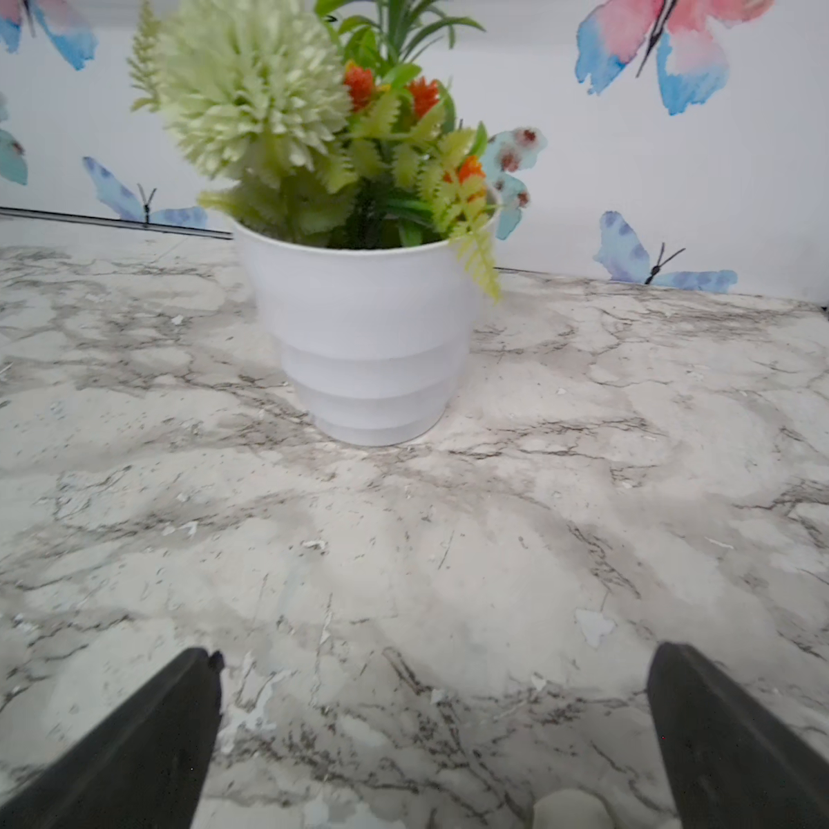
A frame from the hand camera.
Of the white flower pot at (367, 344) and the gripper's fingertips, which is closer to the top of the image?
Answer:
The white flower pot at (367, 344).
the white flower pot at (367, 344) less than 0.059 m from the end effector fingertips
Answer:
No.
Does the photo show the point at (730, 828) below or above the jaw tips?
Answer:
Below.
